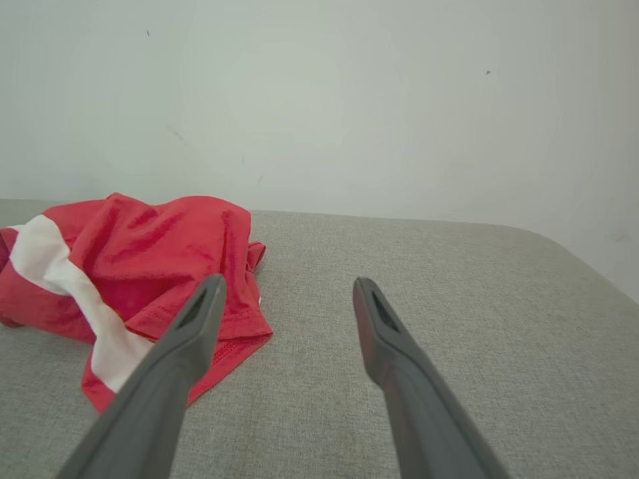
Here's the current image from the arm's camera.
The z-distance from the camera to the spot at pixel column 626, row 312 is 31.6 cm.
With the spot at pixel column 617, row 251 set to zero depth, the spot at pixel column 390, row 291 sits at -39.2 cm.
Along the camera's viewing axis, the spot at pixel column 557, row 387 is 22.5 cm out.
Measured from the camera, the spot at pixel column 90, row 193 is 63.2 cm away.
